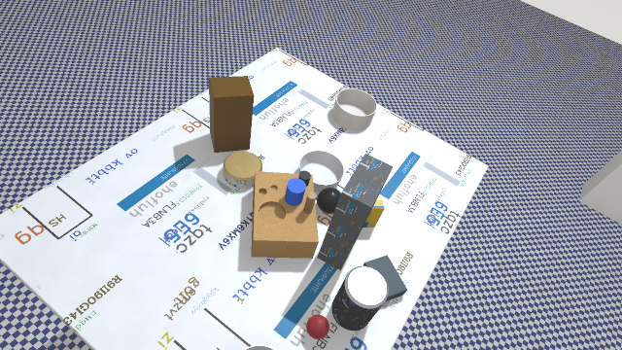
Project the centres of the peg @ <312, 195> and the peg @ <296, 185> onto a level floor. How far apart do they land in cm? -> 4
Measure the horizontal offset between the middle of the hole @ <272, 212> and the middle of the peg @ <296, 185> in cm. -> 6
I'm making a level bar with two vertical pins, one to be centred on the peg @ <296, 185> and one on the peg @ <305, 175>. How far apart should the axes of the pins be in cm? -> 5
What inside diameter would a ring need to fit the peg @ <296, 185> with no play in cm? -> 4
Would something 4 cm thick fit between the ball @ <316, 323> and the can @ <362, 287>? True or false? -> false
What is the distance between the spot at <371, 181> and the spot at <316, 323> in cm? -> 26
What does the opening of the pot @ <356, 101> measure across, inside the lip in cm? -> 11
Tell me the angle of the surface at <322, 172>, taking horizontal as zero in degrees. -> 0
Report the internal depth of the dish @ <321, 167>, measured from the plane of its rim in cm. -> 3
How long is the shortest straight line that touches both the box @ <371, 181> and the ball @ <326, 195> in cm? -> 1
